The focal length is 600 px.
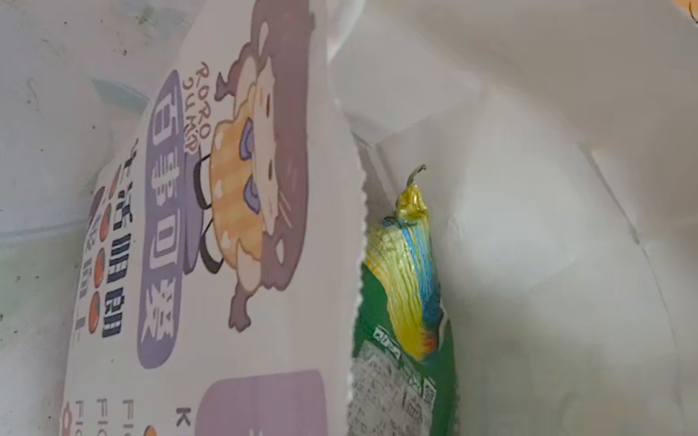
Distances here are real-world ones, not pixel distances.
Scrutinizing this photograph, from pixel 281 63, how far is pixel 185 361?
0.257 feet

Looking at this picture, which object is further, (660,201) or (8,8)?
(8,8)

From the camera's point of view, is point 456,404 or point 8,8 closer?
point 456,404

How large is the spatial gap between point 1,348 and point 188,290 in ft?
0.601

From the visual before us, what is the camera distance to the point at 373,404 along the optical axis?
0.233 meters

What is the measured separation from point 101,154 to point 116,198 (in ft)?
0.396

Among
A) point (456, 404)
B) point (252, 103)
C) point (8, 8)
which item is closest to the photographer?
point (252, 103)

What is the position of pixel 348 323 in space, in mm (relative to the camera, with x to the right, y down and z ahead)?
(0, 15, 98)

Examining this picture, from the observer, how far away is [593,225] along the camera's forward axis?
9.08 inches

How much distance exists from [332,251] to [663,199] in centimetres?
15.7

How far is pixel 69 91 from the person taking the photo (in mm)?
333

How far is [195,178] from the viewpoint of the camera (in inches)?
6.20

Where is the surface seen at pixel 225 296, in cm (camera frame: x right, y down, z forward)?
(-2.8, 1.6, 13.8)

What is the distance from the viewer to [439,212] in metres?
0.264

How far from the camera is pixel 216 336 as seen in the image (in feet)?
0.464

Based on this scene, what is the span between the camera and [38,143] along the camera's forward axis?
0.317 m

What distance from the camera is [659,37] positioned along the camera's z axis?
0.602 ft

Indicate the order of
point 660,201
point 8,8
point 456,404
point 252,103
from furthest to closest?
point 8,8 > point 456,404 > point 660,201 > point 252,103

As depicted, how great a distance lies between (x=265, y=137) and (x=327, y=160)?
0.026 metres

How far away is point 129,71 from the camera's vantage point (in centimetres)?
35.9

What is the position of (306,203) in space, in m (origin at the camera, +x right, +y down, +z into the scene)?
(-0.008, -0.003, 0.110)

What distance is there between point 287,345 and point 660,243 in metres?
0.160
